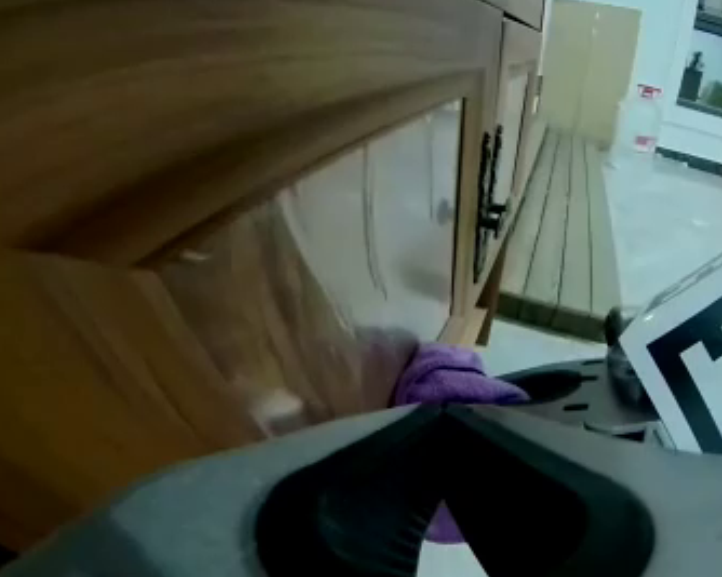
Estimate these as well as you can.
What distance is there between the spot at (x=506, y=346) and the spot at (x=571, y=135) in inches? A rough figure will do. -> 70 in
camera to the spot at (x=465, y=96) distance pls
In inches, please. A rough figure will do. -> 6 in
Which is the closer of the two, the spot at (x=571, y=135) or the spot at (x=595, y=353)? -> The spot at (x=595, y=353)
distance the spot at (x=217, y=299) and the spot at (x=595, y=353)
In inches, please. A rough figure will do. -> 34 in
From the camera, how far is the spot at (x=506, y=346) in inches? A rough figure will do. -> 29 in
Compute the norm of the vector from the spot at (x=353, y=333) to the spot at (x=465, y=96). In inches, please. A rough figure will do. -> 5 in
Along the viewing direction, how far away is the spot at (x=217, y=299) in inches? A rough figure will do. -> 3 in
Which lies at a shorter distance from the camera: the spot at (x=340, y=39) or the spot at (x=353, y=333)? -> The spot at (x=340, y=39)
